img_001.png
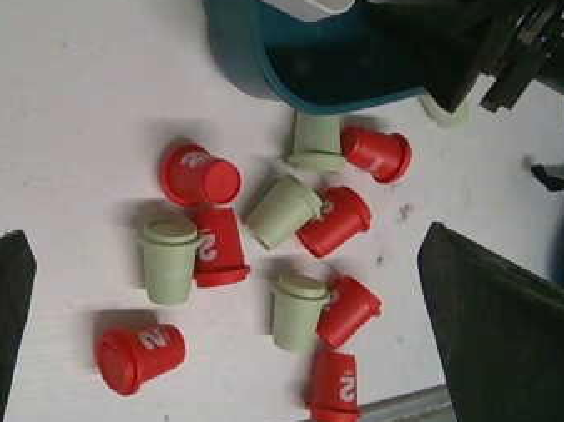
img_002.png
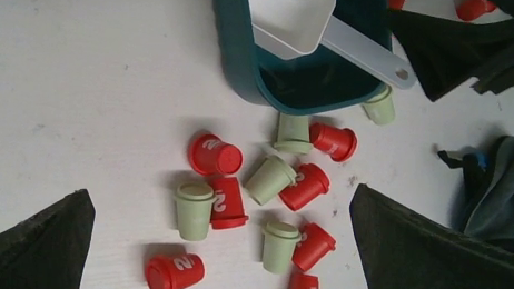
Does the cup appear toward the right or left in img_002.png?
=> Left
